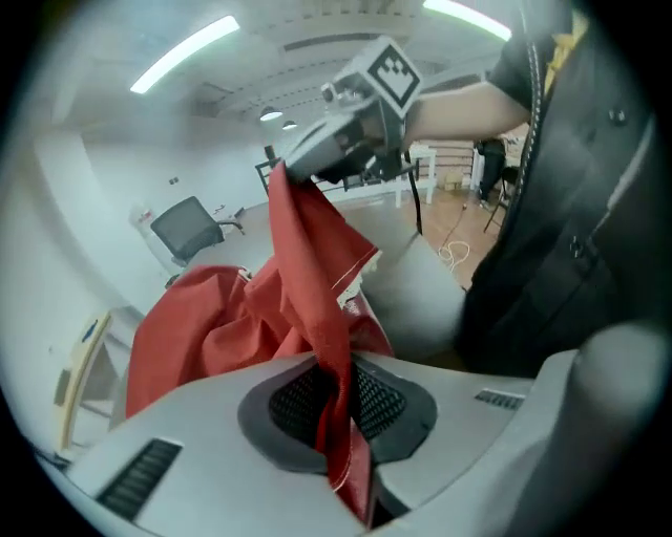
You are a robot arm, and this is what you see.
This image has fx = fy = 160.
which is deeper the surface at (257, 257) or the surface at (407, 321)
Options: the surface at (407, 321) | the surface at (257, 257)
the surface at (257, 257)
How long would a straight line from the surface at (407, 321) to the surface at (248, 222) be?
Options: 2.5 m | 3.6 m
3.6 m
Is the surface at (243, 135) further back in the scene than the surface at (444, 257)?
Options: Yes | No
Yes
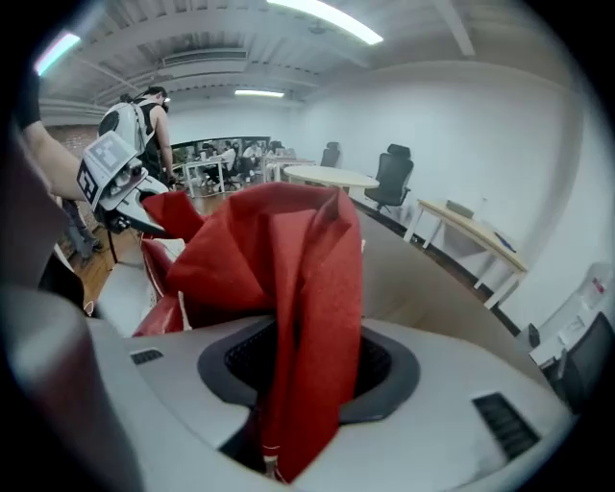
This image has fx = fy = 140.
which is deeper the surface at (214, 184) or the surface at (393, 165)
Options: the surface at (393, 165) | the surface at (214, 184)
the surface at (214, 184)
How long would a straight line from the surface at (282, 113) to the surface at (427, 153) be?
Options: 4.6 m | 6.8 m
4.6 m
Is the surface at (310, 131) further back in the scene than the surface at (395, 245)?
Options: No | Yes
Yes
